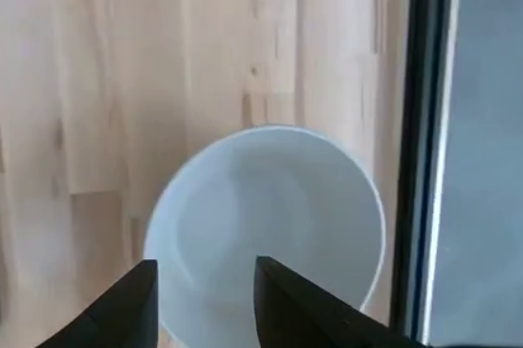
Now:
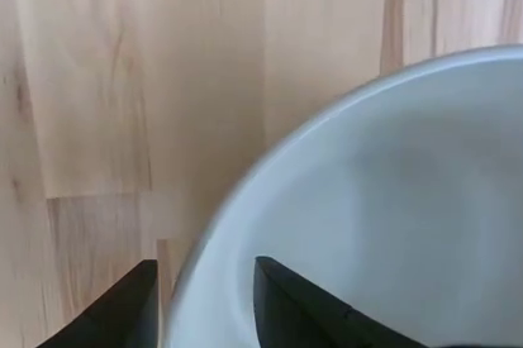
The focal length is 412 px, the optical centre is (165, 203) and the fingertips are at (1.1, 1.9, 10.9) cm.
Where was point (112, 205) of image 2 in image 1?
[105, 197]
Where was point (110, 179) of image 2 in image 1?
[105, 182]
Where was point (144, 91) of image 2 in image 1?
[125, 136]
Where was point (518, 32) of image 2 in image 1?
[303, 116]
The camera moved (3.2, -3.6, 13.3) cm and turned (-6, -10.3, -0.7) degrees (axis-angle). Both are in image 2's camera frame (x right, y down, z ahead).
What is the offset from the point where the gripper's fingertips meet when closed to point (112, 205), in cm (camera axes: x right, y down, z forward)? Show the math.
Same point in image 1: (105, 197)
Lens distortion: small
With the camera's turn undone = (105, 197) rotated by (6, 10.3, 0.7) degrees = (180, 153)
Disparity in x = 180 - 112 = 68 px
Pixels from centre = 180 - 165 = 15 px
Depth = (focal length × move right - pixels from centre × move ahead) / disparity = (412 × 3.2 - 15 × 13.3) / 68 = (1318.4 - 199.5) / 68 = 1118.9 / 68 = 16.5 cm
Right of the camera = (x - centre x) × depth / focal length = (112 - 165) × 16.5 / 412 = -2.1 cm
Down from the camera = (y - centre y) × depth / focal length = (205 - 203) × 16.5 / 412 = 0.1 cm
Offset = (right, down, depth) - fingertips = (-2.1, 0.1, 16.5) - (1.1, 1.9, 10.9) = (-3.2, -1.8, 5.6) cm
Between the fingers? no
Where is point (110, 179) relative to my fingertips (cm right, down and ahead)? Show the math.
Same point in image 1: (105, 182)
Lens distortion: small
With the camera's turn undone = (105, 182) rotated by (6, 10.3, 0.7) degrees = (180, 138)
Disparity in x = 180 - 110 = 70 px
Pixels from centre = 180 - 165 = 15 px
Depth = (focal length × move right - pixels from centre × move ahead) / disparity = (412 × 3.2 - 15 × 13.3) / 70 = (1318.4 - 199.5) / 70 = 1118.9 / 70 = 16.0 cm
Right of the camera = (x - centre x) × depth / focal length = (110 - 165) × 16.0 / 412 = -2.1 cm
Down from the camera = (y - centre y) × depth / focal length = (179 - 203) × 16.0 / 412 = -0.9 cm
Offset = (right, down, depth) - fingertips = (-2.1, -0.9, 16.0) - (1.1, 1.9, 10.9) = (-3.2, -2.8, 5.1) cm
Between the fingers? no
